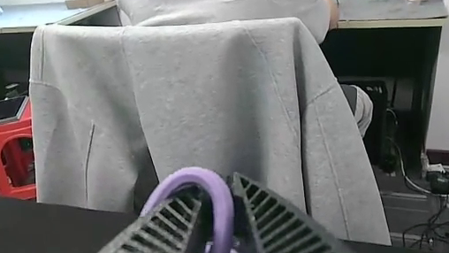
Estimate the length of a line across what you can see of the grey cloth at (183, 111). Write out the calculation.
Real size ≈ 55.8 cm
Endpoints: (31, 93), (358, 133)
Size in pixels = √((358 - 31)² + (133 - 93)²) = 329 px
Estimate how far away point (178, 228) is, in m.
0.103
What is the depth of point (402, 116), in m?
1.814
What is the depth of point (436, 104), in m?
1.626
